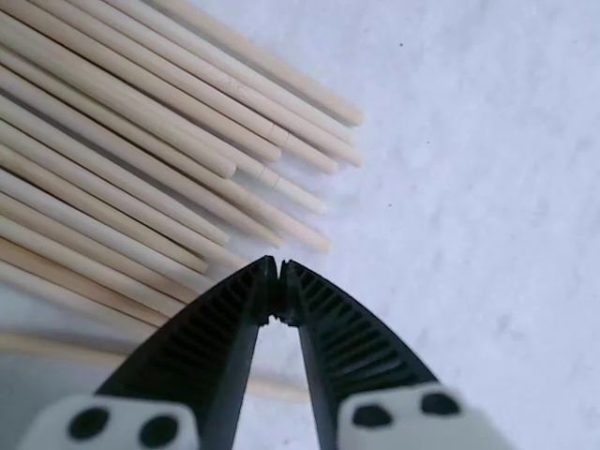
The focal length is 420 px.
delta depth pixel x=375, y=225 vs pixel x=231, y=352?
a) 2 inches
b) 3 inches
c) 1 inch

b)

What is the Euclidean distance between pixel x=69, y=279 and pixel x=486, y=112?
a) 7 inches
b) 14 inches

a)

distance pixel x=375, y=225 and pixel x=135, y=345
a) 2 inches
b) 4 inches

b)

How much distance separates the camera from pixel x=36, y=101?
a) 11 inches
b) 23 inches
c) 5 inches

c)

